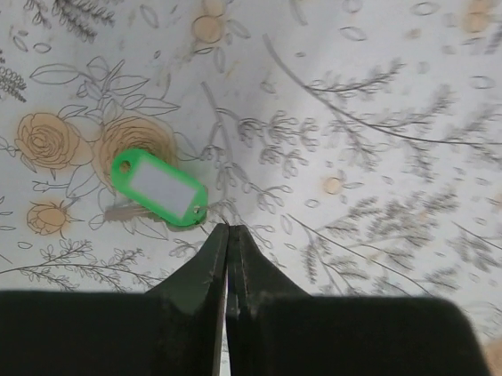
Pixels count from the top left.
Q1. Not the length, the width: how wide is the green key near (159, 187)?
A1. 2.3 centimeters

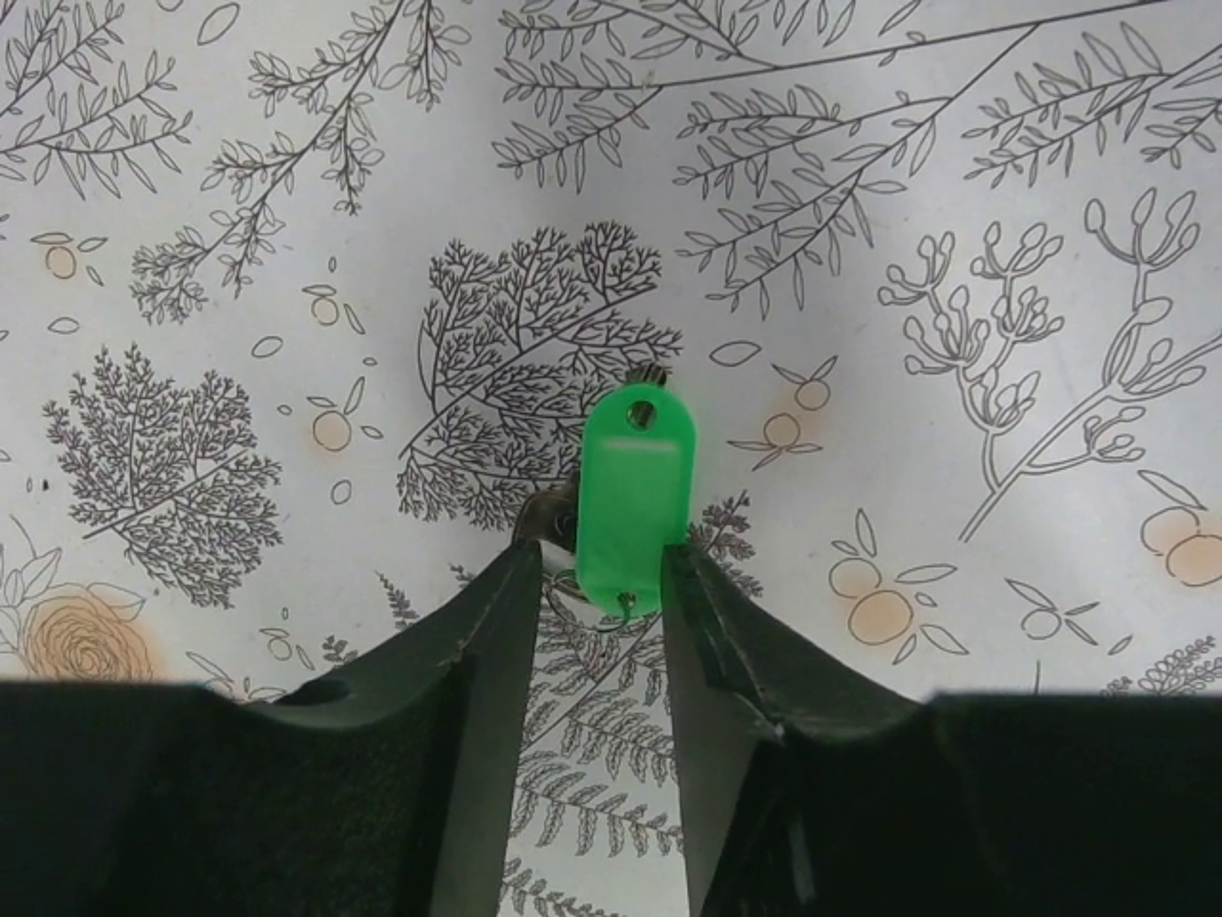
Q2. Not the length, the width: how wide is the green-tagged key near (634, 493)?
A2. 2.2 centimeters

